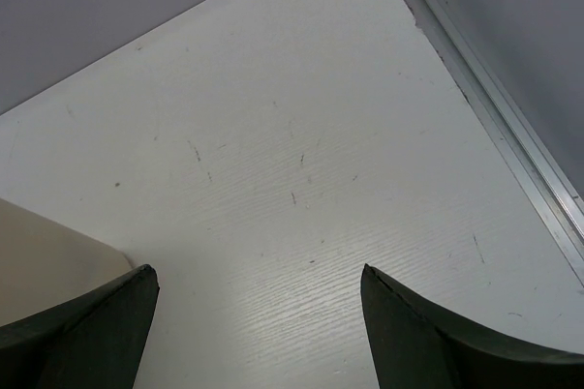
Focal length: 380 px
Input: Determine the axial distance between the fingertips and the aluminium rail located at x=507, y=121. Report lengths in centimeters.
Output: 22.1
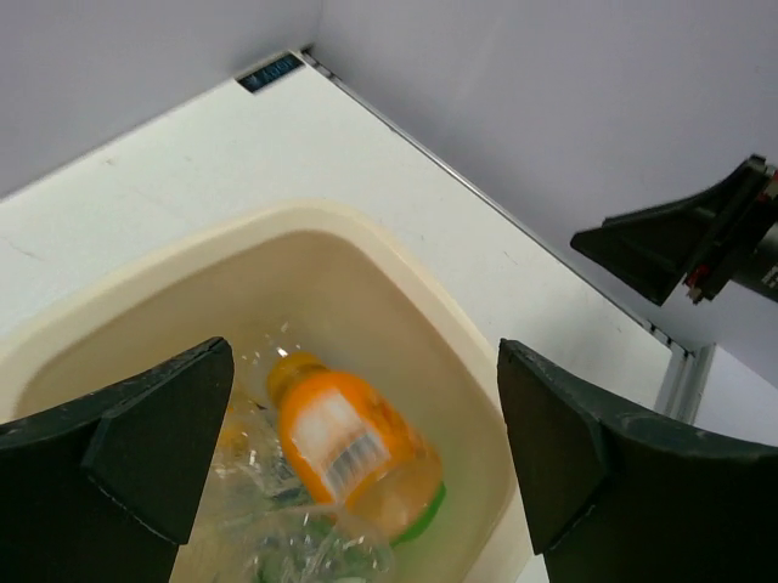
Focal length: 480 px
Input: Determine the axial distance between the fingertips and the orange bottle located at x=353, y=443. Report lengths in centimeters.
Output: 1.8
